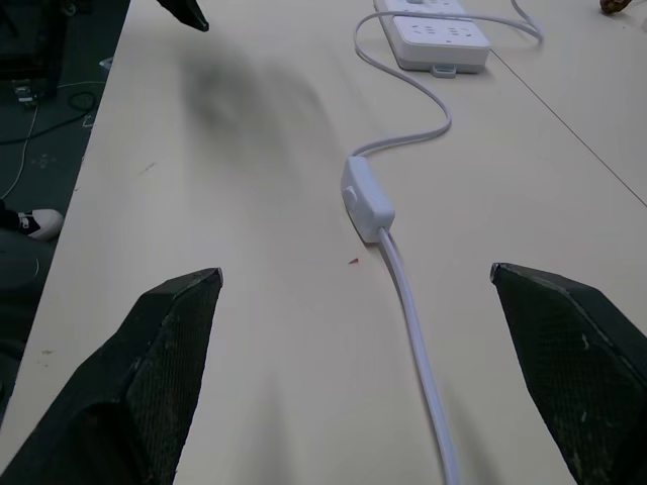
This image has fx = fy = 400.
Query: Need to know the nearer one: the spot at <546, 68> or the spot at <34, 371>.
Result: the spot at <34, 371>
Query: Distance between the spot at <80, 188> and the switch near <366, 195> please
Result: 17.8cm
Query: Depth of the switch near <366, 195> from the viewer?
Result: 23.6cm
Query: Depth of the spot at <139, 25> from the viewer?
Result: 39.5cm
